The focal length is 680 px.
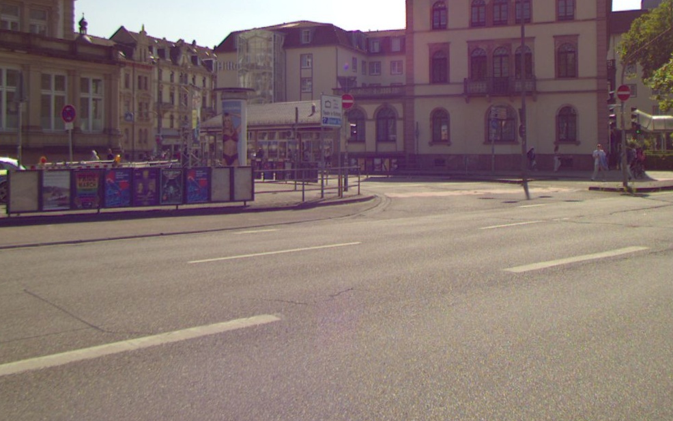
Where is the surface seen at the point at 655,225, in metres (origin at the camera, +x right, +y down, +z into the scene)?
(5.75, 0.23, 12.42)

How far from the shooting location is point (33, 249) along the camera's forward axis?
411 inches

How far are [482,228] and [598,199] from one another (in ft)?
31.4

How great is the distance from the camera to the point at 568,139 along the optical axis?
45490 millimetres

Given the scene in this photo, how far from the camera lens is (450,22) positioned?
156 feet

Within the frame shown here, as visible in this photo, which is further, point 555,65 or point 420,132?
point 420,132

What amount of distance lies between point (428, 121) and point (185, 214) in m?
34.4

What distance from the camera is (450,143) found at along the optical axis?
158 feet

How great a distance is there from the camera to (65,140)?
115 feet

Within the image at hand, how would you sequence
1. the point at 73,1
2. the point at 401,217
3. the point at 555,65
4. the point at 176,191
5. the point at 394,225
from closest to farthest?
the point at 394,225
the point at 401,217
the point at 176,191
the point at 73,1
the point at 555,65

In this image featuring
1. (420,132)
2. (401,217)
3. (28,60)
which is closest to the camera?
(401,217)

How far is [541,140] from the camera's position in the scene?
46.0 metres

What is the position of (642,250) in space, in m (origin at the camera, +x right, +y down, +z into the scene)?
(4.07, 0.49, 9.19)

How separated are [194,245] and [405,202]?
10941 millimetres

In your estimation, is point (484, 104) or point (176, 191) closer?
point (176, 191)

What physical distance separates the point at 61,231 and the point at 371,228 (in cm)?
589

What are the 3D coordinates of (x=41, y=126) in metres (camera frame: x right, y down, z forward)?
(-15.03, -4.11, 34.06)

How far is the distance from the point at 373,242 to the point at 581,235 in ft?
11.0

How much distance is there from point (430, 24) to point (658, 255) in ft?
136

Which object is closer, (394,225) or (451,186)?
(394,225)

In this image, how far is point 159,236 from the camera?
12436 millimetres

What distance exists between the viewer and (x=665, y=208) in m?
16.2

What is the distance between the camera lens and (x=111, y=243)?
1119cm
